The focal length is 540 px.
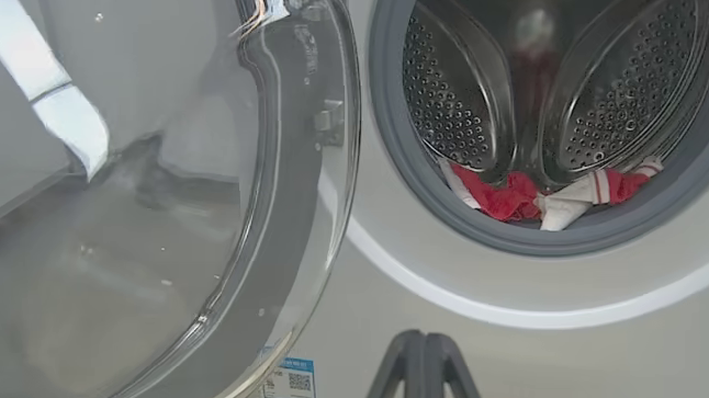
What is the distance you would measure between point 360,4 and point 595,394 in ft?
1.459

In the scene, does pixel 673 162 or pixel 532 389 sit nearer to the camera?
pixel 673 162

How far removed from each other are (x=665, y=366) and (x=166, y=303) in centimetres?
47.5

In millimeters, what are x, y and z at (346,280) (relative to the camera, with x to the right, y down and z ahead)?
(-9, 82, 542)

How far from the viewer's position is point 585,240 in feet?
1.589

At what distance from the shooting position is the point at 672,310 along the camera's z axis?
471 mm

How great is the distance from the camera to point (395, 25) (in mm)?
466

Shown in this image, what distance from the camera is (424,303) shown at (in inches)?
20.88

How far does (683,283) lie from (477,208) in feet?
0.688

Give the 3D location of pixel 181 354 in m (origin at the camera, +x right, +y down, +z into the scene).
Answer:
(-0.099, 0.090, 0.314)

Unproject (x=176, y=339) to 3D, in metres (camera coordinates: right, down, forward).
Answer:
(-0.103, 0.082, 0.317)

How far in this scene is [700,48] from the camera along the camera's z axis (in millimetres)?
434

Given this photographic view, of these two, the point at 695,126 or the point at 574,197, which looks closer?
the point at 695,126

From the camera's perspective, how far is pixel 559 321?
50.8 cm

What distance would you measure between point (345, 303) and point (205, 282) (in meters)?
0.237

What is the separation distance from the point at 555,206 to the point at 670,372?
21.3 cm

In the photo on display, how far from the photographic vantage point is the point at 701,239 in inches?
18.02

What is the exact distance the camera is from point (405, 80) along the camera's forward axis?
0.500 m

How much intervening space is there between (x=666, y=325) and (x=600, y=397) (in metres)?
0.112

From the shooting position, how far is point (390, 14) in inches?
18.26
